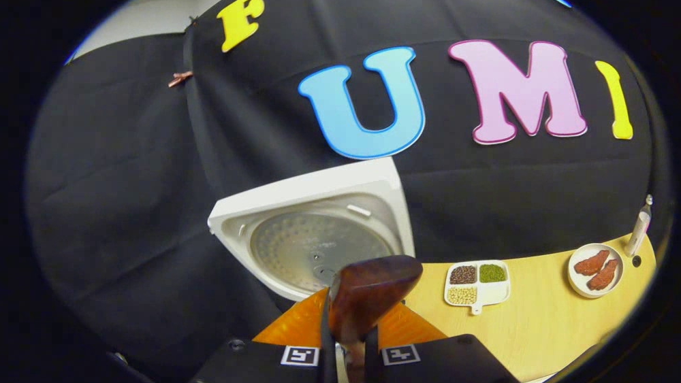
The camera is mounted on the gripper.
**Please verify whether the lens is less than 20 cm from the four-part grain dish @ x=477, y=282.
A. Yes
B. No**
B

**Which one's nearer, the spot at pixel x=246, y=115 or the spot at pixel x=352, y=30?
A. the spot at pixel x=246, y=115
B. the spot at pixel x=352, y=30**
B

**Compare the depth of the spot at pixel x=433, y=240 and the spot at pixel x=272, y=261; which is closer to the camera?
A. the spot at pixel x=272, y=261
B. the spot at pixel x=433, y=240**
A

